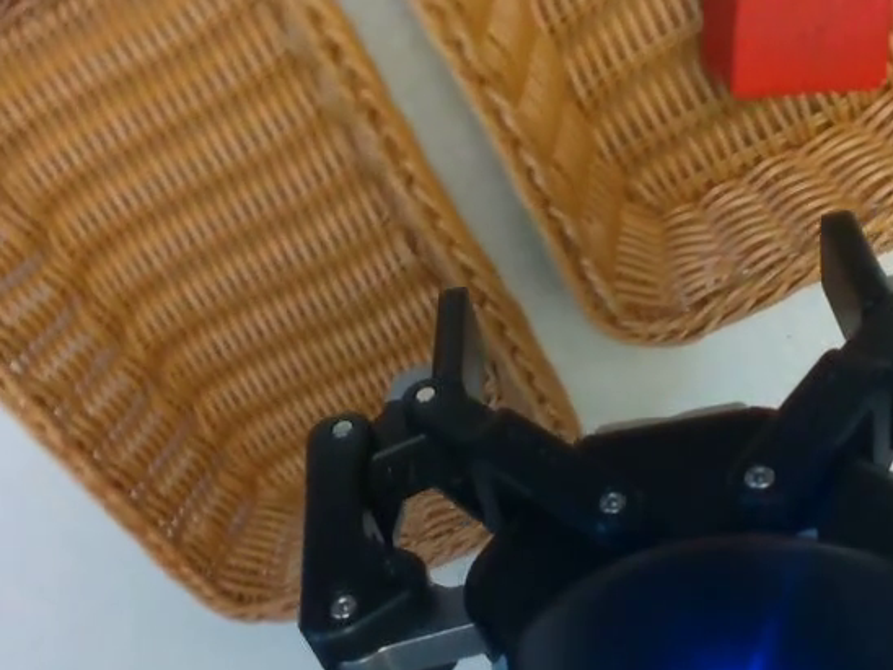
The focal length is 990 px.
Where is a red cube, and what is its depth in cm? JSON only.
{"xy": [799, 43], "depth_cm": 31.7}
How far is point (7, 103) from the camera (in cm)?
38.0
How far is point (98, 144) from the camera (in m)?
0.391
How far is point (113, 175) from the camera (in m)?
0.398
